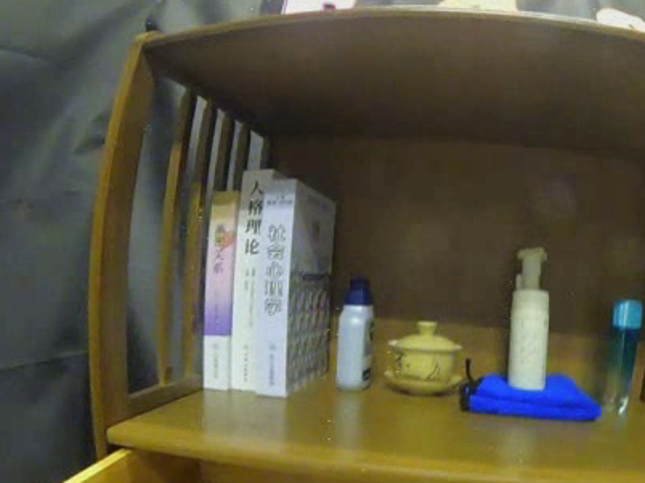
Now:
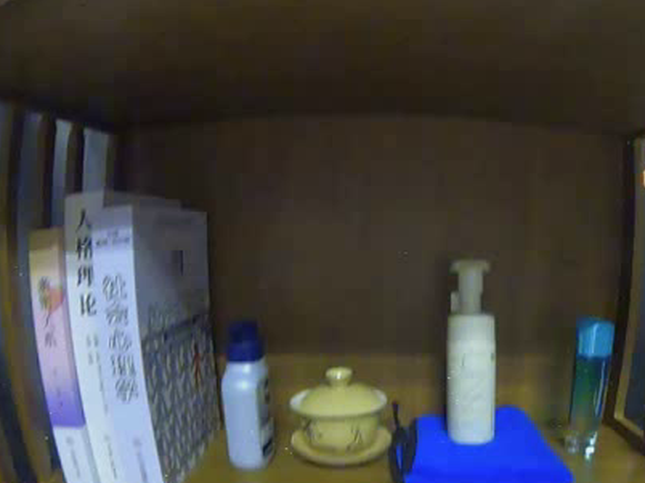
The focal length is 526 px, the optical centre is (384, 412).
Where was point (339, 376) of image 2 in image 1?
[427, 326]
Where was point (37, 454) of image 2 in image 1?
[189, 352]
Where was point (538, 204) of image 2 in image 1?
[590, 215]
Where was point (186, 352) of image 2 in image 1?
[313, 297]
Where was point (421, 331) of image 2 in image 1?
[492, 308]
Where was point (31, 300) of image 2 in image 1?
[208, 239]
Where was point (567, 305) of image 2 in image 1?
[609, 293]
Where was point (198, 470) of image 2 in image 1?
[309, 386]
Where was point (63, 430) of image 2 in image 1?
[212, 338]
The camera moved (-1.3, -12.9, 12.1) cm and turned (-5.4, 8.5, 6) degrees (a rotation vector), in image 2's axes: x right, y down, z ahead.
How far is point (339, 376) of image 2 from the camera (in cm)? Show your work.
Match in image 1: (427, 326)
Lens distortion: too large to triangulate
Depth by eye: about 44.6 cm
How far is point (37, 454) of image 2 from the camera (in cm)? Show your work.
Match in image 1: (189, 352)
Lens distortion: too large to triangulate
Depth by eye: about 34.7 cm
